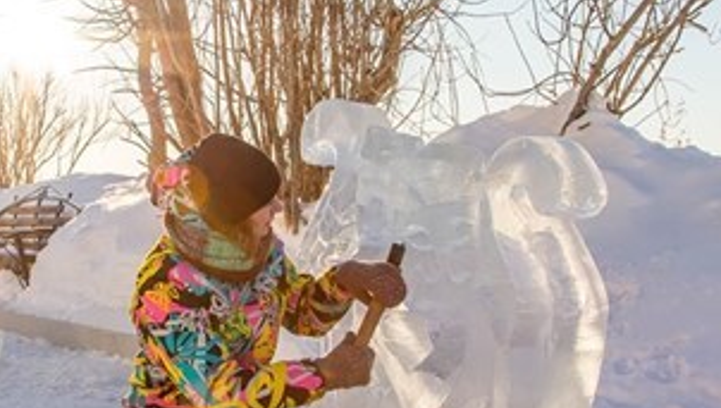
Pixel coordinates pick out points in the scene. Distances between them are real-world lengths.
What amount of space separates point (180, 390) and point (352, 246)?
0.82 meters

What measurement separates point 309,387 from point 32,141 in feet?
78.2

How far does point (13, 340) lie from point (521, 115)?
13.6ft

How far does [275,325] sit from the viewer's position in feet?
9.42

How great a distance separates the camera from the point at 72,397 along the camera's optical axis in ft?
18.7

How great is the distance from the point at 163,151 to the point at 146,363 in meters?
6.44

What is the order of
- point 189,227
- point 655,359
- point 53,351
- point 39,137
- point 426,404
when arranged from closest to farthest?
point 189,227 < point 426,404 < point 655,359 < point 53,351 < point 39,137

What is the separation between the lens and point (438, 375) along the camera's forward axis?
3.25 meters

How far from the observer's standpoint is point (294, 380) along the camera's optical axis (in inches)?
99.6

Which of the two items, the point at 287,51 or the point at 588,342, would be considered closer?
the point at 588,342

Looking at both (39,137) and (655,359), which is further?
(39,137)

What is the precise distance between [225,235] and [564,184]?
0.85 m

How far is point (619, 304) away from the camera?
16.7ft

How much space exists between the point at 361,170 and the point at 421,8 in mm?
4981

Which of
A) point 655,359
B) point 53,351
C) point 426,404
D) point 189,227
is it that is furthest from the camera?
point 53,351

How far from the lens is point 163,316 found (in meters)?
2.57

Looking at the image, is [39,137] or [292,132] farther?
[39,137]

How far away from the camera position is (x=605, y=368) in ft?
15.2

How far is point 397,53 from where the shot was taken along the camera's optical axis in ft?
26.5

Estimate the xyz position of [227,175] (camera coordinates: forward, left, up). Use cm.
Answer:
(260, 32, 7)

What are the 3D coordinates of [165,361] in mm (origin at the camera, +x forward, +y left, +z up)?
(2584, 472, -382)

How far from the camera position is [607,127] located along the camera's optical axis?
23.4 feet

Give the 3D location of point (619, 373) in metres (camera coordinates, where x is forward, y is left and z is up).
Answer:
(4.54, -1.07, -0.70)
